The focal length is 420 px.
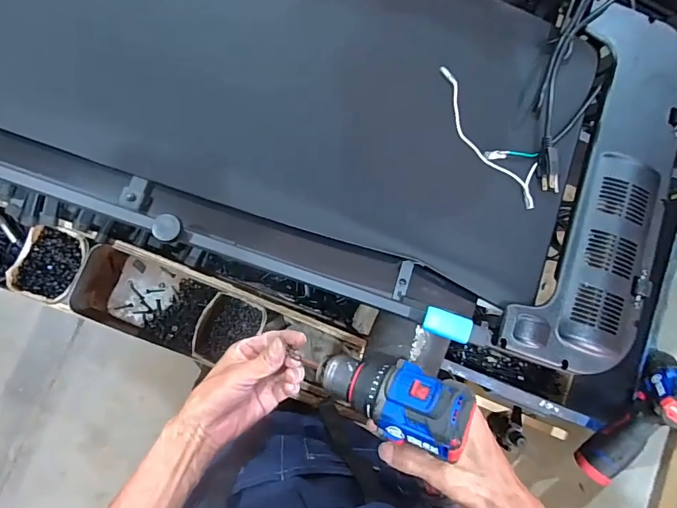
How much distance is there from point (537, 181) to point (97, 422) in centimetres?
137.6

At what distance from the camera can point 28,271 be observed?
70.4 centimetres

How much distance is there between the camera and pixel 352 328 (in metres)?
0.812

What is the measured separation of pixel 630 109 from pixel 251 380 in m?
0.575

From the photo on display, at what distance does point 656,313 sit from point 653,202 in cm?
29.0

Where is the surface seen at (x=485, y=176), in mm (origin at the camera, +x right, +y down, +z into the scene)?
(186, -98, 535)

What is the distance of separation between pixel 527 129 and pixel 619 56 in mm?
151

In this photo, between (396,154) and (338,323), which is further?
(338,323)

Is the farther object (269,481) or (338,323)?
(338,323)

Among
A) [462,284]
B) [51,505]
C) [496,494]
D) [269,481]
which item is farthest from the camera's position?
[51,505]

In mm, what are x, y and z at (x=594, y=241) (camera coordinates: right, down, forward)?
(310, -15, 512)

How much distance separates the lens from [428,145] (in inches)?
21.28

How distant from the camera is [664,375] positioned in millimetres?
618

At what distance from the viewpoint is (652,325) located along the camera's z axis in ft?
2.362

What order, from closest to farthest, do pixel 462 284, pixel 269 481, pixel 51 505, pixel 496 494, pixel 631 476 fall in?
pixel 496 494 < pixel 269 481 < pixel 462 284 < pixel 631 476 < pixel 51 505

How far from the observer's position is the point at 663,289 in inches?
28.45

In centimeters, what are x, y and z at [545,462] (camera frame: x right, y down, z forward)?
(40.6, 40.8, 82.8)

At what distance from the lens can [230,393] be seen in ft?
1.368

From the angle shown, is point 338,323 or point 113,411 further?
point 113,411

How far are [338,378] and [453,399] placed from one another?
0.331 ft

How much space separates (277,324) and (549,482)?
614 millimetres

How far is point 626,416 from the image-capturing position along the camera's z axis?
0.632m

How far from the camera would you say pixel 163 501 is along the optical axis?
0.384m
